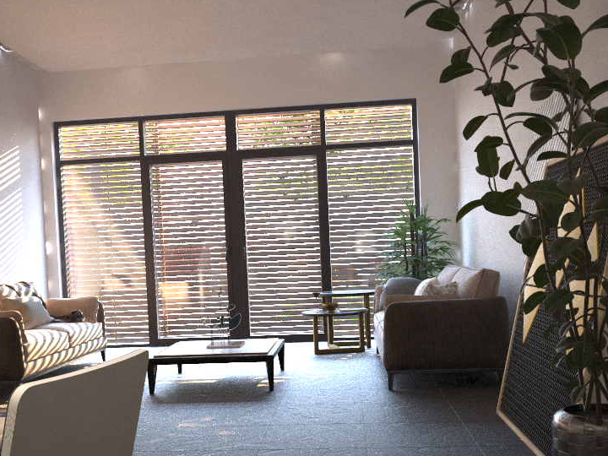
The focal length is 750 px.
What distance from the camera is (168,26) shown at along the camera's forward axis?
7.60 metres

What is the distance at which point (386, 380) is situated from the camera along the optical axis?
245 inches

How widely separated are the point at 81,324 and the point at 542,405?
5.09 m

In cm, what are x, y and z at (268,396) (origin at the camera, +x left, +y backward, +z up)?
(27, -569, -130)

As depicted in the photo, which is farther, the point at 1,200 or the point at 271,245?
the point at 271,245

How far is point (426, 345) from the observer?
18.8 ft

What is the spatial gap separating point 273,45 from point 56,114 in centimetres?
298

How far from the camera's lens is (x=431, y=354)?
5720mm

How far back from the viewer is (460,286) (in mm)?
6082

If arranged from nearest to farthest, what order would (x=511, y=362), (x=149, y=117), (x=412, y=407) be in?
(x=511, y=362) < (x=412, y=407) < (x=149, y=117)

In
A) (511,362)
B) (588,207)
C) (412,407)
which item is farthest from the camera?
(412,407)

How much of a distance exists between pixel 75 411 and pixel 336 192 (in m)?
8.29

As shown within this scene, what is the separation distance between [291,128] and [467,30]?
94.8 inches

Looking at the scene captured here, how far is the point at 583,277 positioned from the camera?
3.39 meters

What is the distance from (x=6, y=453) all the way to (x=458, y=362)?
16.5 feet

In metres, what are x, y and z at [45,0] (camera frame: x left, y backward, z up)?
(2.28, -6.66, 2.00)

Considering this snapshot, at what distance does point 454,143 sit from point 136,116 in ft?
12.9

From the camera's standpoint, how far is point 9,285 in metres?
7.52

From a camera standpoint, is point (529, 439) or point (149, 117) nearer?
point (529, 439)

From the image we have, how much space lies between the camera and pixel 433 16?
360 centimetres

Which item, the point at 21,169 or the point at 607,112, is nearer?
the point at 607,112

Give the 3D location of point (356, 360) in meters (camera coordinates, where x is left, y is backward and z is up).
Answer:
(-0.53, -7.48, -1.33)

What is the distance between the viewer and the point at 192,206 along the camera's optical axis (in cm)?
945
